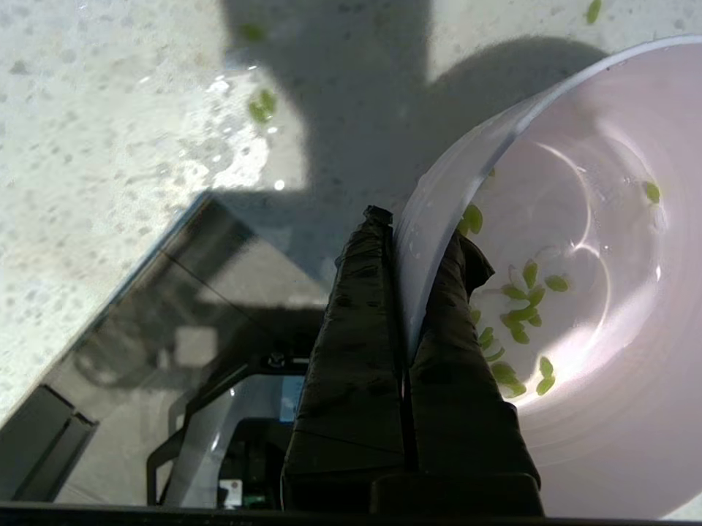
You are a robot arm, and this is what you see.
Input: What's the depth of the point at (64, 345) in this frame, in centimetres? Roughly is fine. Spell it out.
Output: Eighteen centimetres.
Input: please estimate depth for the point at (611, 153)
Give it in centimetres. Roughly is fine. Spell it out.
Output: Sixteen centimetres.
Input: Let me know the depth of the point at (223, 333). Give it in centimetres. Roughly is fine. Spell it out.
Output: Nineteen centimetres.
